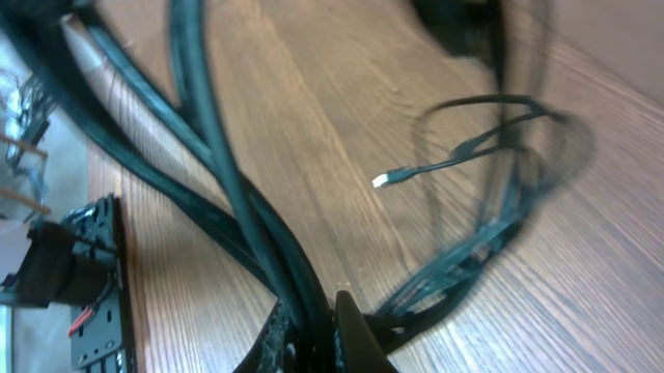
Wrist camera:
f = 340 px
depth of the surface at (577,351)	0.330 m
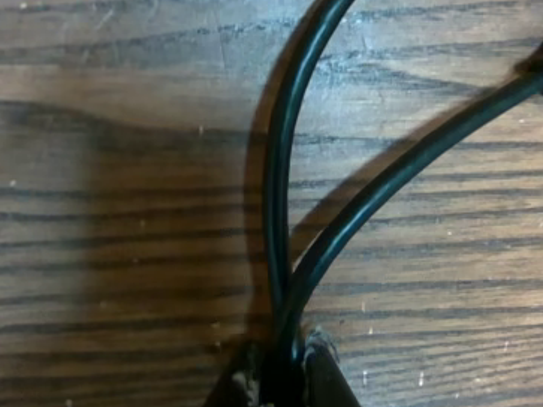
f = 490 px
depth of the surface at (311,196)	0.097 m
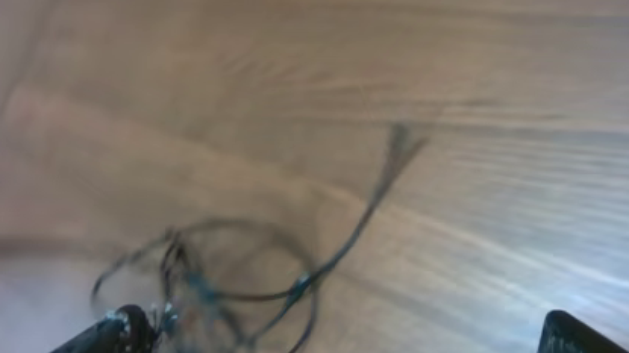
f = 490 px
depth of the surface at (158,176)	0.654 m
